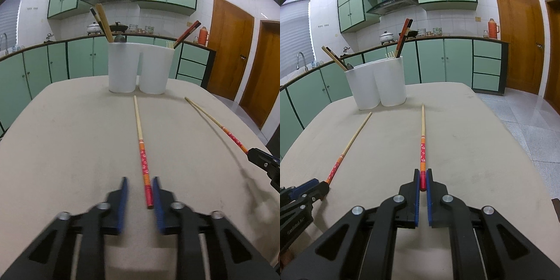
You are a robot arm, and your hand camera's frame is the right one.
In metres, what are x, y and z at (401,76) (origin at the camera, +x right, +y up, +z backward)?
(-0.047, 0.154, -0.295)

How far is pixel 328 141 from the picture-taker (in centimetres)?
25.0

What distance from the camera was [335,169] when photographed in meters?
0.179

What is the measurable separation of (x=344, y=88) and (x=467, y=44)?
1.731m

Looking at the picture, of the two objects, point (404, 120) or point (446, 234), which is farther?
point (404, 120)

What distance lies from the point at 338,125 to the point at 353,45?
2746 mm

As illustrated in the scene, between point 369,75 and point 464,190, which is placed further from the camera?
point 369,75

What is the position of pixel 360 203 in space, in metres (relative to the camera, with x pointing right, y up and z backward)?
(-0.073, -0.077, -0.137)

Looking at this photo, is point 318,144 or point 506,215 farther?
point 318,144

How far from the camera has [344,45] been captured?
1734 millimetres

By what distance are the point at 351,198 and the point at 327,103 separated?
5.447ft

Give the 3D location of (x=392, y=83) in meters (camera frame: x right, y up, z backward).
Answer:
(-0.066, 0.135, -0.295)

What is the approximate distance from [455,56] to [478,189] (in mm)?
1731

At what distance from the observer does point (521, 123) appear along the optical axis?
1.035 meters

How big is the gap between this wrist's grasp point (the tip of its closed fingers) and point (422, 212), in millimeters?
39

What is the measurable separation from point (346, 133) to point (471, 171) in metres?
0.258

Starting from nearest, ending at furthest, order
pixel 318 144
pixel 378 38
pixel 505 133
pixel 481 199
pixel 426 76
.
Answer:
1. pixel 481 199
2. pixel 505 133
3. pixel 318 144
4. pixel 426 76
5. pixel 378 38

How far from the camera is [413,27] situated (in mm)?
1641

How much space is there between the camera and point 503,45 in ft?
3.466

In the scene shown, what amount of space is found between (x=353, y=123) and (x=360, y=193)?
0.199 meters

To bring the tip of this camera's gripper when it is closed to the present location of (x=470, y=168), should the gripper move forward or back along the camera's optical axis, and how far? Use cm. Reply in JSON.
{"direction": "forward", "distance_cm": 3.1}

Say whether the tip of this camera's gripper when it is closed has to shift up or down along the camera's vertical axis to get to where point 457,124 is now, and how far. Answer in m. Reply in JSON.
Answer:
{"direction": "up", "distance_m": 0.066}

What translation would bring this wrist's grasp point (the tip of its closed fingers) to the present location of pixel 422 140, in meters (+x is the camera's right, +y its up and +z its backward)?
(0.000, 0.037, -0.072)

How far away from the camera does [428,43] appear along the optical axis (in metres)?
1.386

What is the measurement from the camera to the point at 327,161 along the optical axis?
19.9 centimetres

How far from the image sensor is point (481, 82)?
59.77 inches

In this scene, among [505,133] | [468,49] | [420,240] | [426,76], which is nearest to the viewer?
[420,240]
